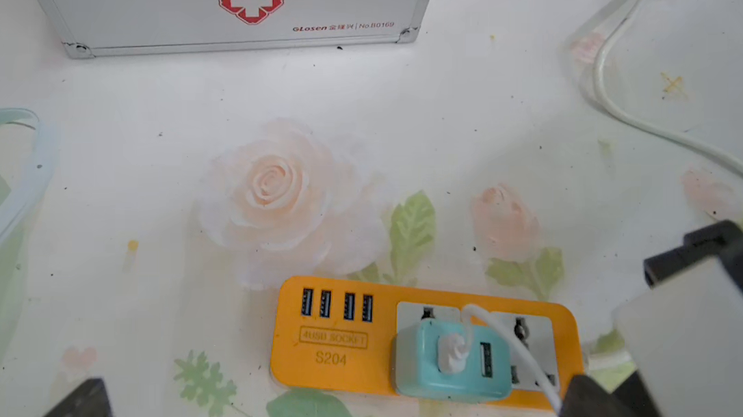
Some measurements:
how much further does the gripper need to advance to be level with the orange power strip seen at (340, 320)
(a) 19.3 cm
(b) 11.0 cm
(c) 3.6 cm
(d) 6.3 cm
b
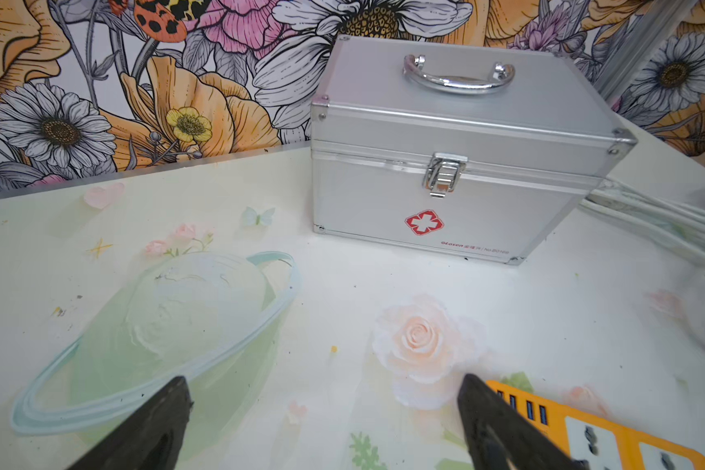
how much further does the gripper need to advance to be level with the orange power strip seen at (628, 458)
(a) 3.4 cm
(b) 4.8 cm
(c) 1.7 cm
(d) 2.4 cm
b
